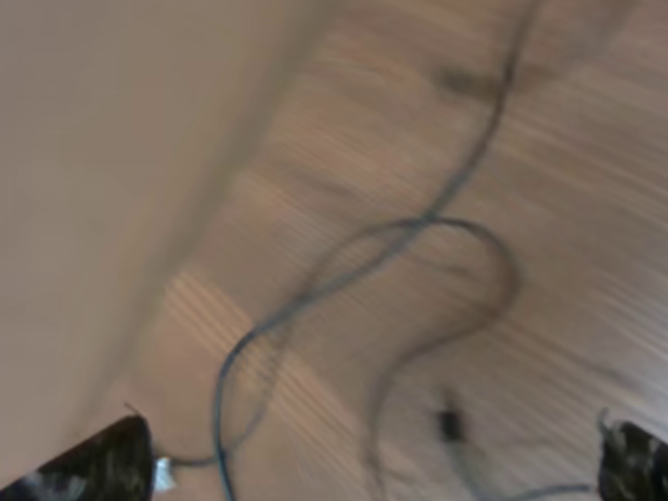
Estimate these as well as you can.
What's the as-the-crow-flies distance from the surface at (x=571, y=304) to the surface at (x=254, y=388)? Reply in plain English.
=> 23.8 centimeters or so.
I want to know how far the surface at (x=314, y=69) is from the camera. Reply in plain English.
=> 44.8 centimeters.
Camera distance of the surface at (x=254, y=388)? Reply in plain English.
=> It's about 41.8 centimeters away.
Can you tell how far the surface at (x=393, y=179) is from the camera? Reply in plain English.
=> Roughly 39.6 centimeters from the viewpoint.
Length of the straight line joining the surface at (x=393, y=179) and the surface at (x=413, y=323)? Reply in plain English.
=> Just about 10.6 centimeters.
